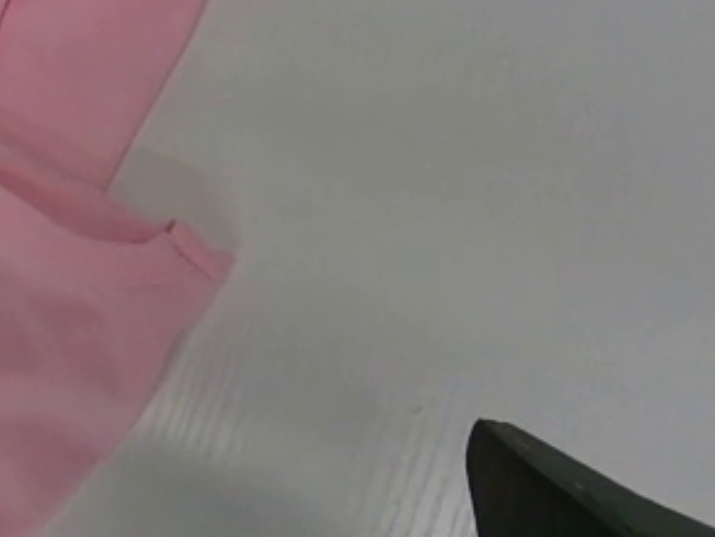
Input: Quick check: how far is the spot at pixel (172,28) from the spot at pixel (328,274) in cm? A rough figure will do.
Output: 10
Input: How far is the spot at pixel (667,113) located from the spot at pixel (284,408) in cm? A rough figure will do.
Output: 16
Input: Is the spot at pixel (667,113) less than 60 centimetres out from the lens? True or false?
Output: true
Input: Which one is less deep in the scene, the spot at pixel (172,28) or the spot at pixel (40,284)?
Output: spot at pixel (40,284)
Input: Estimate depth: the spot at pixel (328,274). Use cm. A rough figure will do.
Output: 31
